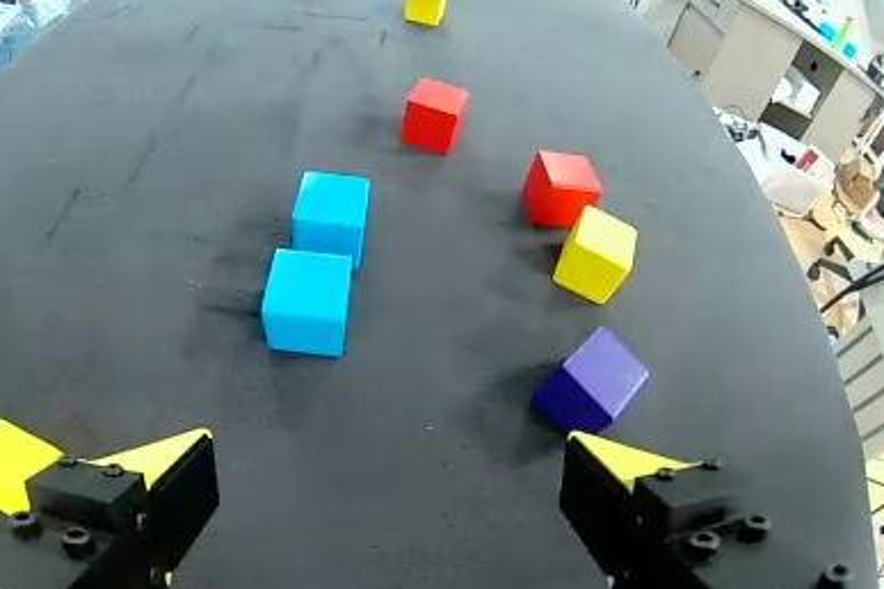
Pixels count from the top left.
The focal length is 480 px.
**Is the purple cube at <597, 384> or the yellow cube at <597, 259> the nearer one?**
the purple cube

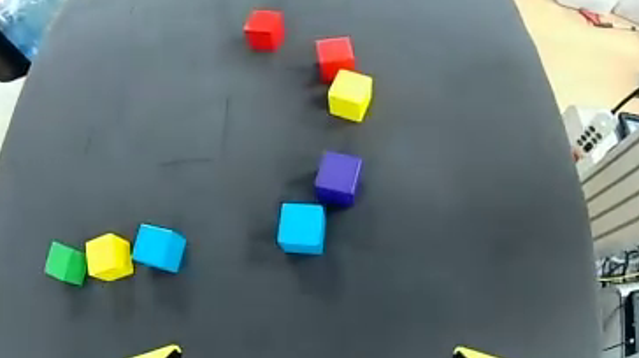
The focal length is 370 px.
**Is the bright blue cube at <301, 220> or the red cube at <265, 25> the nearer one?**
the bright blue cube

